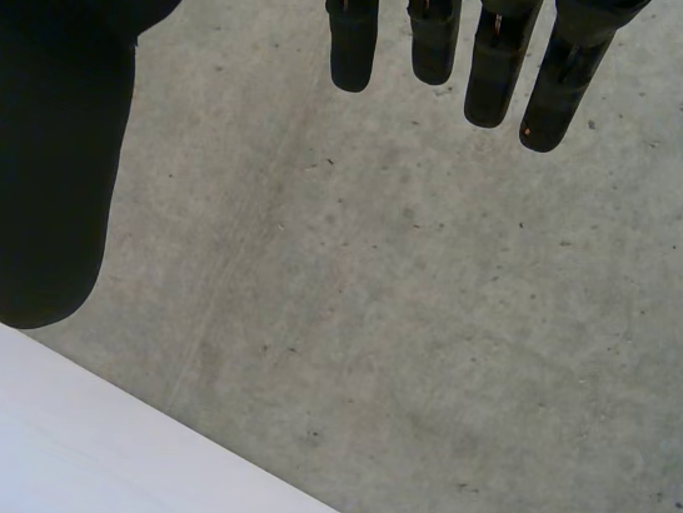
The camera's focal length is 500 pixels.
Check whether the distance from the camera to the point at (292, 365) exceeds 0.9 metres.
Nope.
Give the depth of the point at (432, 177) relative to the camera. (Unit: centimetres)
Roughly 65 centimetres.
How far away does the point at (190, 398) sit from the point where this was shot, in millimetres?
Roughly 701 millimetres.
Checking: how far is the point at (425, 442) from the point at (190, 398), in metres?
Roughly 0.33 metres.
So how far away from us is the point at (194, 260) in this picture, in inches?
Roughly 28 inches.
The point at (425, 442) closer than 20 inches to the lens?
Nope.
